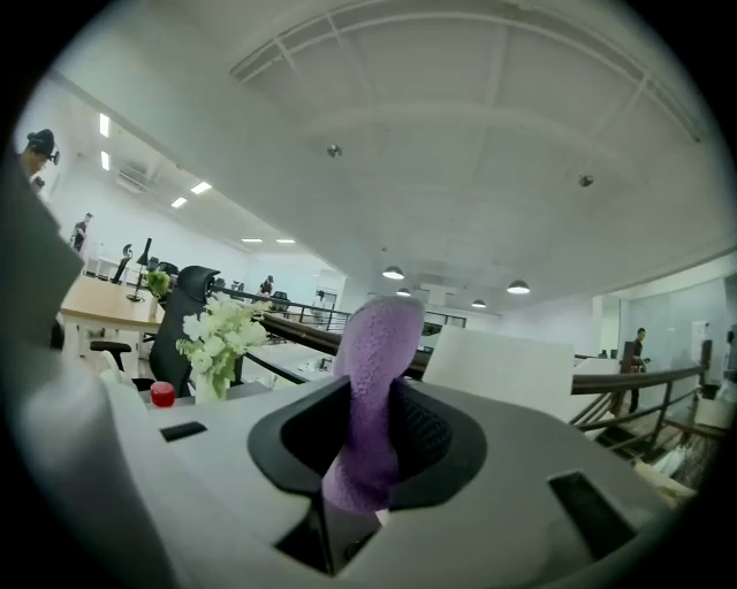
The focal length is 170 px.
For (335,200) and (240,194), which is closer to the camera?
(240,194)

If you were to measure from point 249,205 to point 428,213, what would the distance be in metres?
3.311

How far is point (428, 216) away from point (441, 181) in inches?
37.26

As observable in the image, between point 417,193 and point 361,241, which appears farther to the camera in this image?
point 361,241

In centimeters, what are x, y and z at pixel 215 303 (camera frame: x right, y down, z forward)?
(-30.0, 2.6, 27.2)

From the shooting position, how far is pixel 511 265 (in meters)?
4.077

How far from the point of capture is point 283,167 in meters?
2.172

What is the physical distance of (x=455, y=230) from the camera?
3.631 meters

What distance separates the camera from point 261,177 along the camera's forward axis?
6.636 feet

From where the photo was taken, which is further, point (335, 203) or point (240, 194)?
point (335, 203)

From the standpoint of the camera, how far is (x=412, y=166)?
7.958 feet

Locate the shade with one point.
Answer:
(507, 366)

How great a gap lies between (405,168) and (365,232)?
2.186m

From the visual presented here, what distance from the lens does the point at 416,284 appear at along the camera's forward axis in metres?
6.721

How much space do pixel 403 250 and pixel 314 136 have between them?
11.854ft

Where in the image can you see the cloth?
(374, 379)

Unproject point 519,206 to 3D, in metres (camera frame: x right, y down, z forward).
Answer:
(2.749, -1.536, 2.400)

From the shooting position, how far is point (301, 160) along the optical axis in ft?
7.539

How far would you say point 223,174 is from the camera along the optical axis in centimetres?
156.6
